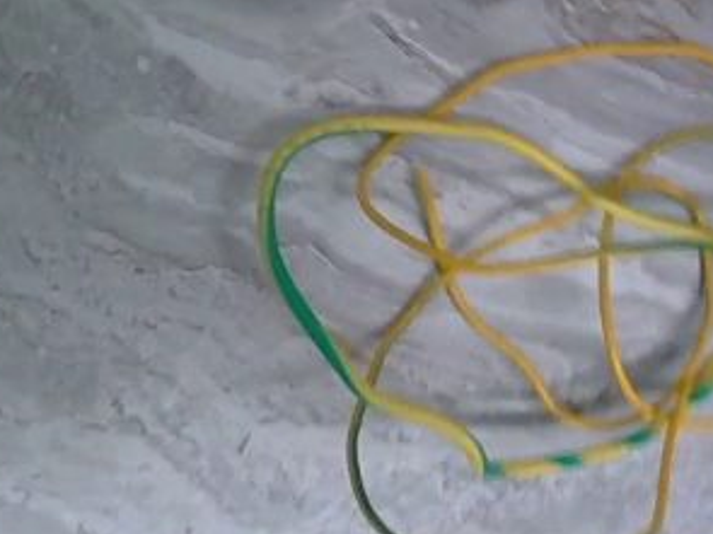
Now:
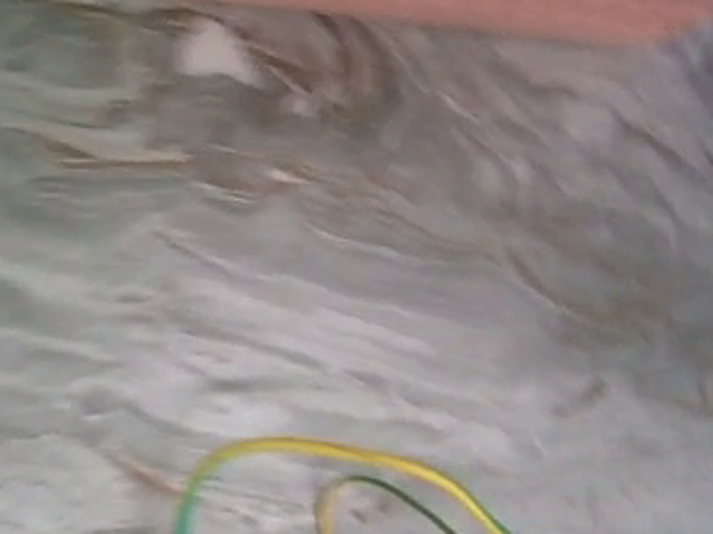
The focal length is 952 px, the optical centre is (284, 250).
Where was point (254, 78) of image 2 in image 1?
out of view
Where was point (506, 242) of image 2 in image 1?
out of view
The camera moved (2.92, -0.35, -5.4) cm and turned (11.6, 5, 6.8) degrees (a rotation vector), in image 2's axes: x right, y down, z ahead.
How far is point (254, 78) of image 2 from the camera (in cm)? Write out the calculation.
Same point in image 1: out of view, so can't triangulate
Estimated depth ≈ 25.9 cm
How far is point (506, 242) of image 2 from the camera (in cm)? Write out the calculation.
Same point in image 1: out of view, so can't triangulate
Estimated depth ≈ 28.6 cm
